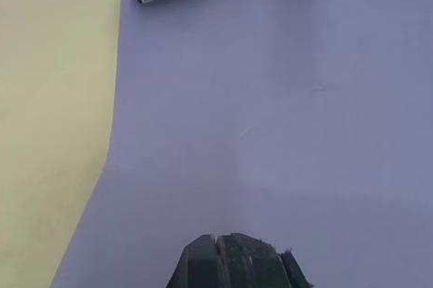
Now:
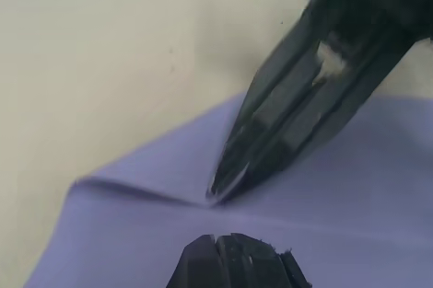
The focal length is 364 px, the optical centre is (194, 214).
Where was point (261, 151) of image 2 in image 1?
moved
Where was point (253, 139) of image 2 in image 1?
moved
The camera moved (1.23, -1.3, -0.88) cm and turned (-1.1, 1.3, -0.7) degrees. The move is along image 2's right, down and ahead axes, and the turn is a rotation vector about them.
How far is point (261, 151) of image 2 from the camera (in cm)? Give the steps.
Match in image 1: it moved, so can't triangulate
Depth ~ 10.4 cm
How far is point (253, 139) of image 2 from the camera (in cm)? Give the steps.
Match in image 1: it moved, so can't triangulate
Depth ~ 10.4 cm
